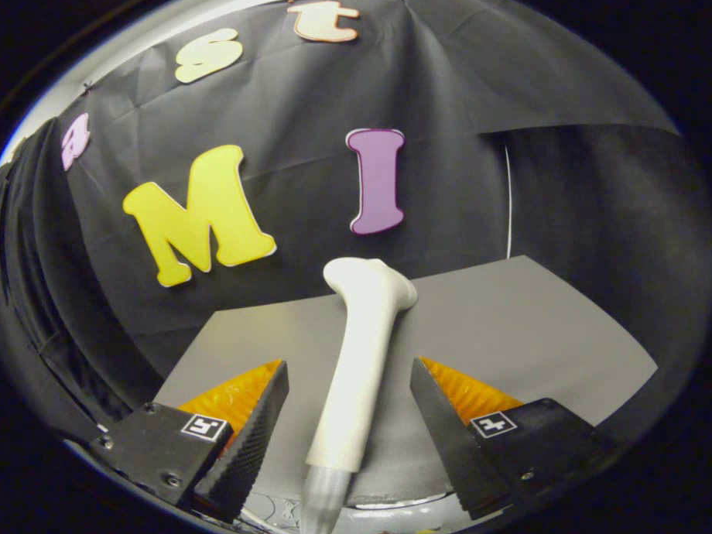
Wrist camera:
1. Depth estimate for the grey table near (546,340), please.
Approximately 187 millimeters.
